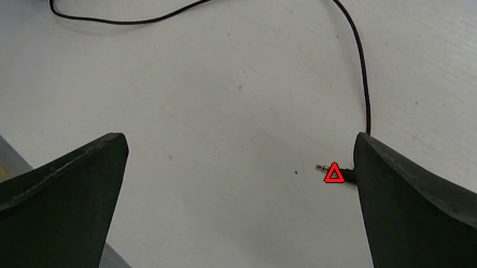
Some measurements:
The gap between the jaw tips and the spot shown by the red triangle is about 0.115m.
